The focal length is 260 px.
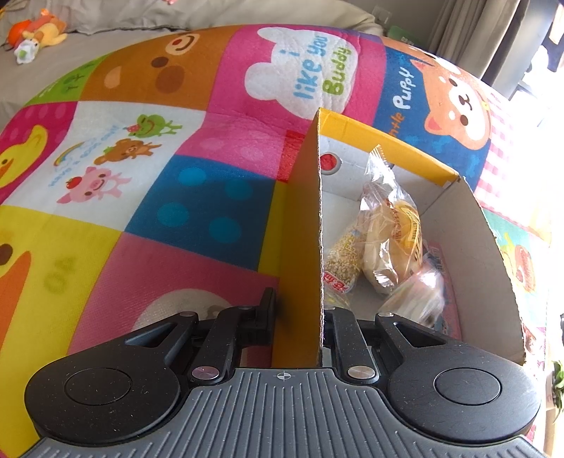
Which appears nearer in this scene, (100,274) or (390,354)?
(390,354)

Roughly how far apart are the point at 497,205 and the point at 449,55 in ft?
1.74

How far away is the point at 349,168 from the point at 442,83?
0.790 ft

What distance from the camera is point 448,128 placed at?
0.29 meters

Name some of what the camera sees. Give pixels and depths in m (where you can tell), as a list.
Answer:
- play mat [197, 197]: 0.195 m
- cardboard box [299, 246]

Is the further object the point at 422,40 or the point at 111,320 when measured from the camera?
the point at 422,40

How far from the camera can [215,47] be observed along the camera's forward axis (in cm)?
25.5

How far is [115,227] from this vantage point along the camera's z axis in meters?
0.16

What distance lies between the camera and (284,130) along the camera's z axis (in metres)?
0.29

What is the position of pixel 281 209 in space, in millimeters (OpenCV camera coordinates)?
(-3, -19, 213)

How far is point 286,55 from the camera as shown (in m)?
0.26

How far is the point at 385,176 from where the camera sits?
0.17 meters

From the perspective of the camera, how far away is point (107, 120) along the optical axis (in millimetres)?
253

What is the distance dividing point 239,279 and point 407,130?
0.917 ft

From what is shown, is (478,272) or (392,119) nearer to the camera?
(478,272)

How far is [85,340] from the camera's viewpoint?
0.11m

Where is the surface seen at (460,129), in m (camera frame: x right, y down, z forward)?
(0.252, -0.149, 0.294)

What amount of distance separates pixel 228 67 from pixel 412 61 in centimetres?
25.6
